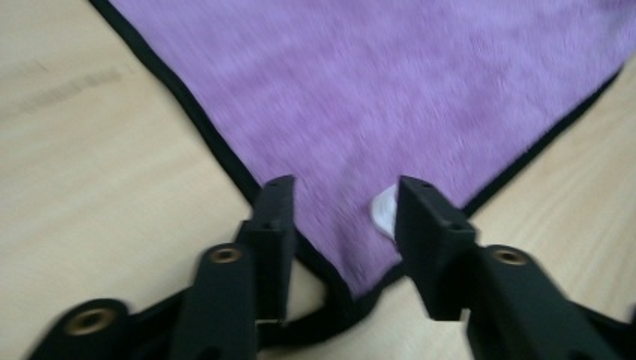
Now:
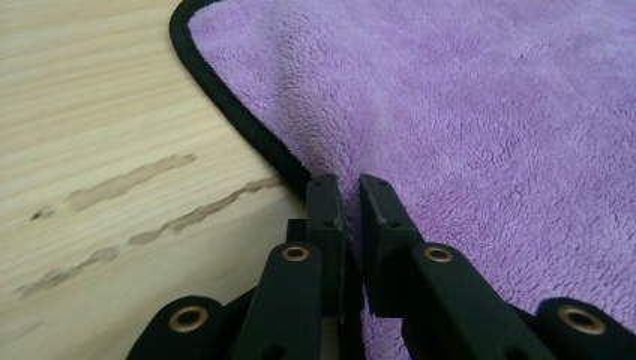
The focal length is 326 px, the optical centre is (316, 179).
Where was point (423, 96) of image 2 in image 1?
[237, 20]
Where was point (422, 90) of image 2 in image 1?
[237, 16]
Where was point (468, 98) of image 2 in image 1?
[275, 19]
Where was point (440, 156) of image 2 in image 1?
[245, 55]
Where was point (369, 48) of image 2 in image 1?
out of view
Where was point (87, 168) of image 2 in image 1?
out of view
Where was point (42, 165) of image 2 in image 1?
out of view
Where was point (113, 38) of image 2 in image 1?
out of view
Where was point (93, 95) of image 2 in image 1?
out of view
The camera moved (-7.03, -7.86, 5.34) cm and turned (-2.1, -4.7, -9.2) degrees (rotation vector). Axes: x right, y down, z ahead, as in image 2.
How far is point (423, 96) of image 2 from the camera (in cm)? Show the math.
Same point in image 1: (237, 20)
Lens distortion: small
With the camera's turn undone = (237, 20) rotated by (2.1, 4.7, 9.2) degrees = (291, -1)
Shift in x = 291 - 423 = -132 px
Pixels from centre = 291 - 316 = -25 px
Depth = (focal length * move right - pixels from centre * move ahead) / shift = (326 * (-7.03) - (-25) * 5.34) / (-132) = (-2291.78 - (-133.5)) / (-132) = -2158.28 / (-132) = 16.4 cm
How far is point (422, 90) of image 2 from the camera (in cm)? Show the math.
Same point in image 1: (237, 16)
Lens distortion: small
With the camera's turn undone = (237, 16) rotated by (2.1, 4.7, 9.2) degrees = (291, -5)
Shift in x = 291 - 422 = -131 px
Pixels from centre = 291 - 316 = -25 px
Depth = (focal length * move right - pixels from centre * move ahead) / shift = (326 * (-7.03) - (-25) * 5.34) / (-131) = (-2291.78 - (-133.5)) / (-131) = -2158.28 / (-131) = 16.5 cm
